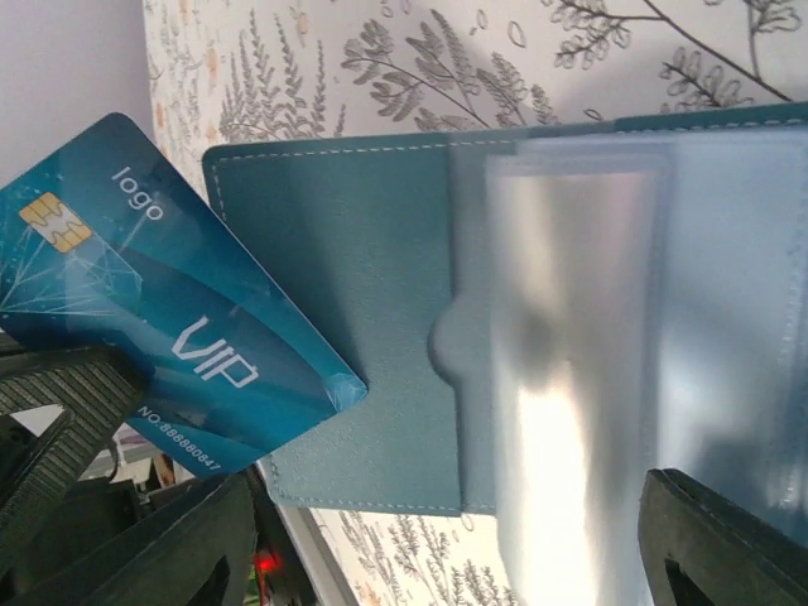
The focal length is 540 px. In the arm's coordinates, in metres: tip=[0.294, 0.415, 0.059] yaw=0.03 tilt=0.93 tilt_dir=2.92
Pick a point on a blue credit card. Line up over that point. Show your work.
Blue credit card: at (95, 258)
Going straight down, the gripper lands at: (545, 459)
Offset right in the picture ≈ -0.063 m
Offset up in the picture ≈ 0.041 m
Picture right, in the arm's axes = (cos(yaw), sin(yaw)) = (cos(0.03), sin(0.03)) = (1.000, 0.030)
Picture up, in the arm's axes = (-sin(yaw), cos(yaw)) = (-0.030, 1.000)
Move = offset right × picture right + offset up × picture up = -0.063 × (1.000, 0.030) + 0.041 × (-0.030, 1.000) = (-0.064, 0.039) m
New position = tip + move = (0.294, 0.415) + (-0.064, 0.039) = (0.230, 0.454) m
Distance to move = √((-0.064)² + 0.039²) = 0.075 m
Lined up to begin with (within 0.02 m)? 0.075 ≥ 0.02, so no
